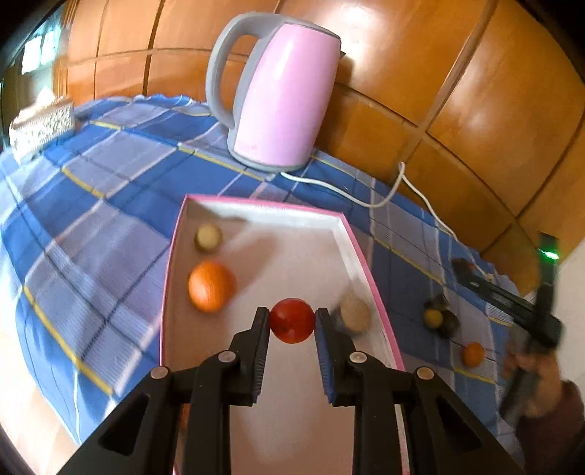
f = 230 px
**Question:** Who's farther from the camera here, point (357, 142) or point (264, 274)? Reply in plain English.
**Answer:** Measured from the camera, the farther of point (357, 142) and point (264, 274) is point (357, 142).

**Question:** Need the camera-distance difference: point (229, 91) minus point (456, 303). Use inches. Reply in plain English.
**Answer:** The distance from the camera to point (229, 91) exceeds that to point (456, 303) by 4.3 in.

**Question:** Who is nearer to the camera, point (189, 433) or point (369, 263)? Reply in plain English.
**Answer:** Between point (189, 433) and point (369, 263), the lens is nearest to point (189, 433).

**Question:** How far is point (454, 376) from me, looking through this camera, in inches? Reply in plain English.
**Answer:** Point (454, 376) is at a depth of 8.4 in.

